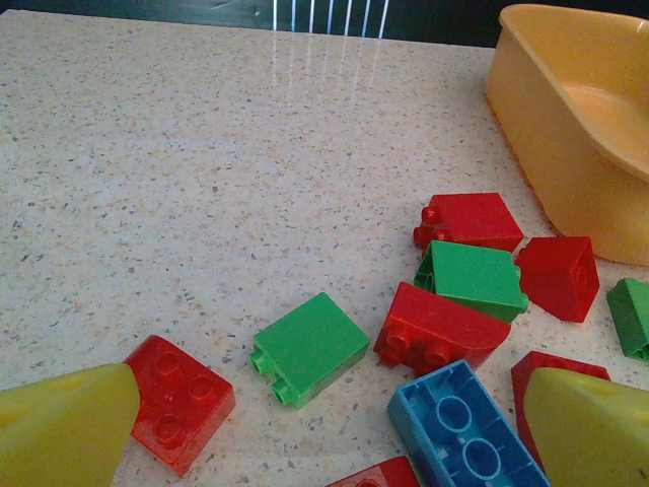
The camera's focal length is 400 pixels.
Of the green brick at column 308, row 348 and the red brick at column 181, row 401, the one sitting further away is the green brick.
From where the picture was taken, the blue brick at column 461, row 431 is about 13.7 cm away.
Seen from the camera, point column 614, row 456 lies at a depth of 6.6 cm.
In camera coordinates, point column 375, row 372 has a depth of 17.2 cm.
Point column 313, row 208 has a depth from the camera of 23.5 cm.
